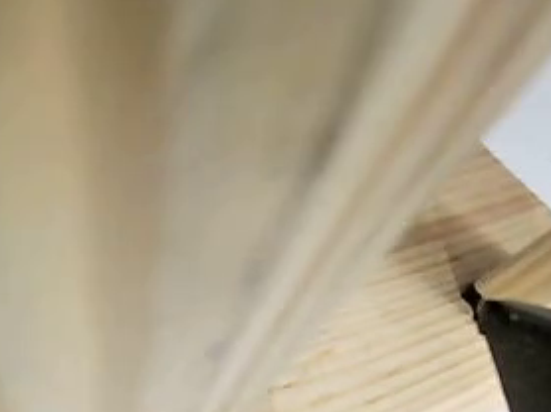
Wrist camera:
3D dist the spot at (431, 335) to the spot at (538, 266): 34 millimetres.
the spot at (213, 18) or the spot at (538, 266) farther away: The spot at (538, 266).
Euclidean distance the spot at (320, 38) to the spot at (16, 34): 21 millimetres.
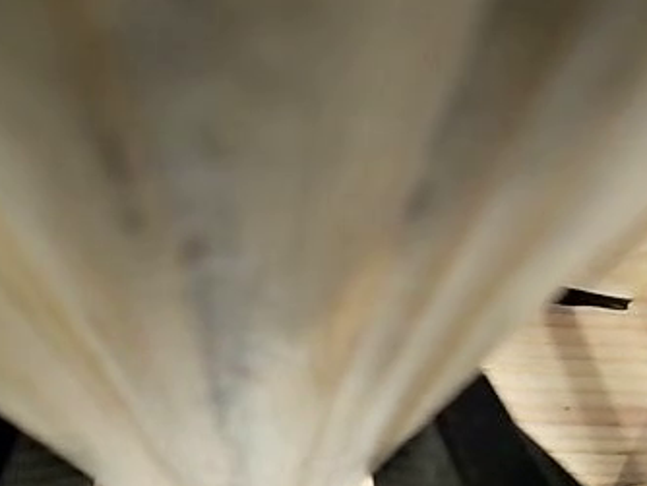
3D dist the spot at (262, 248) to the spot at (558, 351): 188 millimetres.
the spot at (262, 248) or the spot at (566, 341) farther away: The spot at (566, 341).
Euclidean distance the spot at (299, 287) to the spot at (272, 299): 3 millimetres.
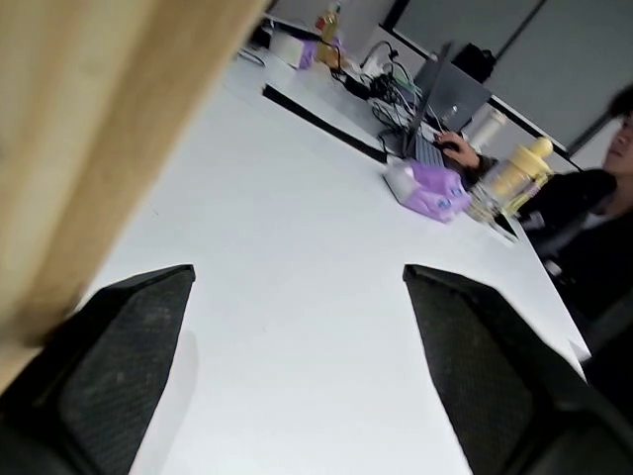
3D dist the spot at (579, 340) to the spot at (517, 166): 325 millimetres.
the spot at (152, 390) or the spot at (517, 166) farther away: The spot at (517, 166).
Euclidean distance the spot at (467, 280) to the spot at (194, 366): 153 millimetres.
